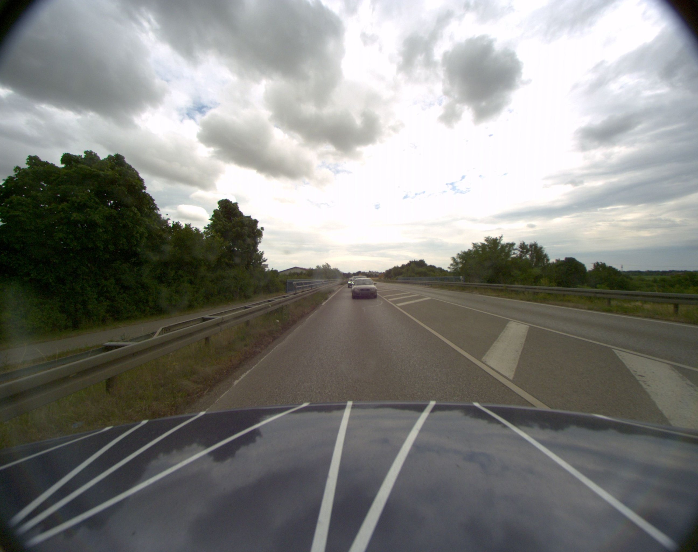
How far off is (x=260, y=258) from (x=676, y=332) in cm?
2192

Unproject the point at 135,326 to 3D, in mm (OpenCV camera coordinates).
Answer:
(-8564, 1901, 9754)

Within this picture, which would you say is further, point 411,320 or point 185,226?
point 185,226

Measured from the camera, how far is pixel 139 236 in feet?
38.1

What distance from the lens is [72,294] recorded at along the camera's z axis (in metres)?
9.67

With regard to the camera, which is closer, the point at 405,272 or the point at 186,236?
the point at 186,236

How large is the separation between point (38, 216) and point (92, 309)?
367 cm

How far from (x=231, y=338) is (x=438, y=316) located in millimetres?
7314

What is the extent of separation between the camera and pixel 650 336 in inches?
234

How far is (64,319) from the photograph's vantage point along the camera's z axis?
8987mm

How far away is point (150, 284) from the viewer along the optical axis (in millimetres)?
11530

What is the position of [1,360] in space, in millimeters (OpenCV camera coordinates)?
(-8976, 2091, 6307)

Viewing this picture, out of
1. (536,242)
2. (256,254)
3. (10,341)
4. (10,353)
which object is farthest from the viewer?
(536,242)

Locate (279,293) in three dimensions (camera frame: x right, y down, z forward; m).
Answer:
(-6.09, 1.27, 20.97)

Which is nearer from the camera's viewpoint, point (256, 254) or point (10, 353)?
point (10, 353)

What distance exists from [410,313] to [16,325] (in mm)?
13760

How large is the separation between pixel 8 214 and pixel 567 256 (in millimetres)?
92313

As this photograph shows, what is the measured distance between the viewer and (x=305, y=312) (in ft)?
34.1

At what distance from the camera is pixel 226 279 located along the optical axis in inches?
620

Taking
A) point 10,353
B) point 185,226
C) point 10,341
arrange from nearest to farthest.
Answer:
point 10,353, point 10,341, point 185,226

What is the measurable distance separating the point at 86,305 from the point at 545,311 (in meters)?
18.6

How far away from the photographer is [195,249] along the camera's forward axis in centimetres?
1564

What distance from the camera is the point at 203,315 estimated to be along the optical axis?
39.1ft
